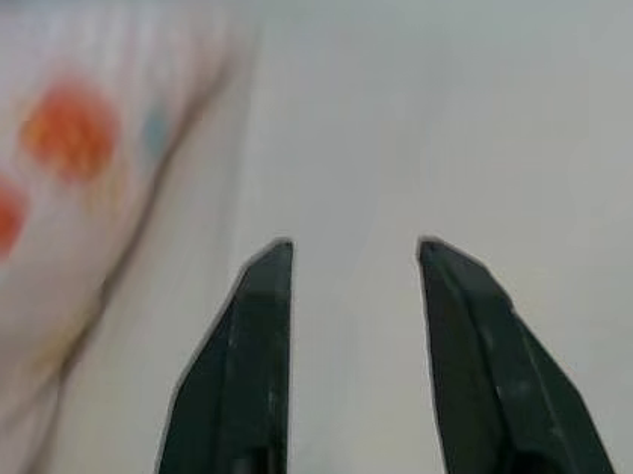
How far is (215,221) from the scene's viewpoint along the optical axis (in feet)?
1.285

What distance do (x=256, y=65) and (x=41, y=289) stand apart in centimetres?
30.5

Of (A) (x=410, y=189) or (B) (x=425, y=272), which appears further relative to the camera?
(A) (x=410, y=189)

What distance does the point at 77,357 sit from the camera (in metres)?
0.326

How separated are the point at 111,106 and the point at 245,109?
131 millimetres

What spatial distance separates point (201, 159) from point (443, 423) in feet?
1.215

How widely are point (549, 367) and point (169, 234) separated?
331mm

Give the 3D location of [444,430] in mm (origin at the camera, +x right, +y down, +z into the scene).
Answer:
(19, 29, 94)

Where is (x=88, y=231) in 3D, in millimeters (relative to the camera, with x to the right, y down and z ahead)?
(-126, -3, 334)

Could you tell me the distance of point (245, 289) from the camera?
0.088 m

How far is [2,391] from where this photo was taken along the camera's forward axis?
0.872 ft

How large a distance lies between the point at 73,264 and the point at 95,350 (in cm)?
4.7

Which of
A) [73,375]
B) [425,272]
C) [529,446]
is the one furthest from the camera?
[73,375]

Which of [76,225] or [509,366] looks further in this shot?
[76,225]

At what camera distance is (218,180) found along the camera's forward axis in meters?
0.420

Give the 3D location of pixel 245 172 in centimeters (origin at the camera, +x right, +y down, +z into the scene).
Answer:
(-4.9, -4.5, 42.3)

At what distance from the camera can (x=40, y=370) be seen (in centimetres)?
29.5

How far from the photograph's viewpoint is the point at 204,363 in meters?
0.079

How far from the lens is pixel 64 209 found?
31.9cm

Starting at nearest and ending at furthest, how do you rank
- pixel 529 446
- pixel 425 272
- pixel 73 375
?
pixel 529 446
pixel 425 272
pixel 73 375

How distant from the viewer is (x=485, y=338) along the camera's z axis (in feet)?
0.265

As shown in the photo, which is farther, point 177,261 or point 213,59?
point 213,59

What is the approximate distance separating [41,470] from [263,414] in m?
0.260
